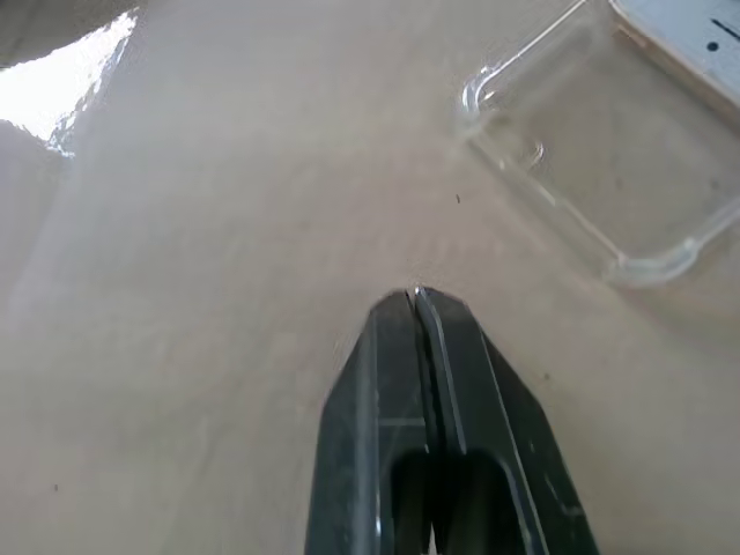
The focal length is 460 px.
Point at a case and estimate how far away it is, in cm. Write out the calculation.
Position in the image: (594, 135)
Opposite edges: (517, 53), (709, 242)
Size in pixels = √((709 - 517)² + (242 - 53)²) = 269 px
True size ≈ 6.8 cm
Depth = focal length · true size / size in pixels = 460 · 6.8 / 269 = 11.6 cm
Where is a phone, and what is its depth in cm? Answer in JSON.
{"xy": [689, 37], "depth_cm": 11.4}
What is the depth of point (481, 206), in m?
0.115
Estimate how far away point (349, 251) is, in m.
0.117
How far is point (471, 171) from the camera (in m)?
0.118
